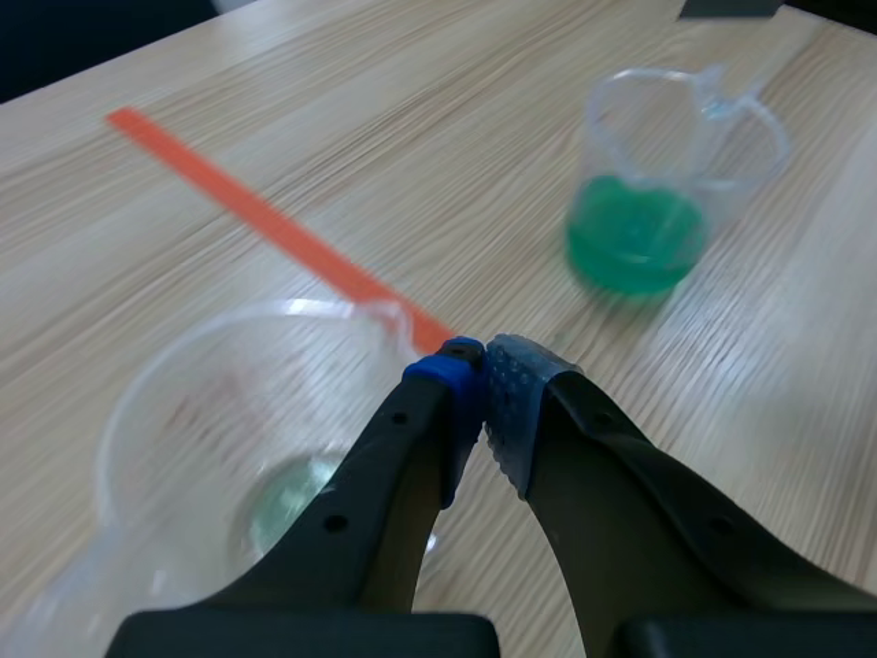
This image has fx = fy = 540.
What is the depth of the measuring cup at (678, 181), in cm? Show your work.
Actual size ≈ 11.2 cm
Edges: (661, 290), (696, 73)
Size in pixels = √((696 - 661)² + (290 - 73)²) = 220 px
Distance = focal length × actual size / size in pixels = 540 × 11.2 / 220 = 27.5 cm
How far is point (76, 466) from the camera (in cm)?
23.4
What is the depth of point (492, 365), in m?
0.119
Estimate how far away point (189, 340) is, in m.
0.179
